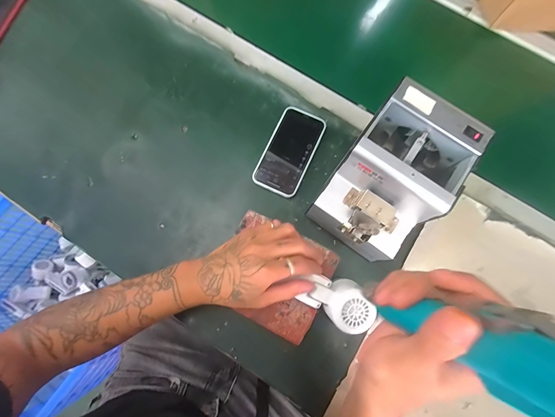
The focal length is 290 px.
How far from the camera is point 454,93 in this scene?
66.1 centimetres

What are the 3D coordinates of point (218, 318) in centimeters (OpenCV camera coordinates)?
(-8.3, 15.6, 40.3)

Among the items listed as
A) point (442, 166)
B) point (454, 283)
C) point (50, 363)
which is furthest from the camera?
point (442, 166)

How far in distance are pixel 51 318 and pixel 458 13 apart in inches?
33.37

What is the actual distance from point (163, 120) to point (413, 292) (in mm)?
436

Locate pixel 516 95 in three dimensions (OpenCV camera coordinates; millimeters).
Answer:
(526, -250, 646)

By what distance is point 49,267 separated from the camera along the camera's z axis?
37.63 inches

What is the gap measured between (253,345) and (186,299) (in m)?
0.130

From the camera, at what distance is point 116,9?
0.518m

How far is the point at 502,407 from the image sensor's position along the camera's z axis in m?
0.387

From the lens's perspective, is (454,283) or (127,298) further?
(127,298)

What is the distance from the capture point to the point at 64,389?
0.674 m

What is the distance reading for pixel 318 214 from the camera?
0.441 metres

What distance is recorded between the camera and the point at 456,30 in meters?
0.592

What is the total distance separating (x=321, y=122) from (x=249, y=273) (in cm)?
29.0

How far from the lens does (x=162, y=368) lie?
0.493 m

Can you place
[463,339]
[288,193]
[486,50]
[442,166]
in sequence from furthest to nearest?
1. [486,50]
2. [288,193]
3. [442,166]
4. [463,339]

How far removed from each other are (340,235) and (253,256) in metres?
0.170

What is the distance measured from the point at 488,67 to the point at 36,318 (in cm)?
89.2

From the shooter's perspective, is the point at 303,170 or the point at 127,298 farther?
the point at 303,170

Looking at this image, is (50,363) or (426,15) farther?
(426,15)

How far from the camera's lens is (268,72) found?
49.7 cm

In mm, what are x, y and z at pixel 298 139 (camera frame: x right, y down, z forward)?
(35, -113, 470)
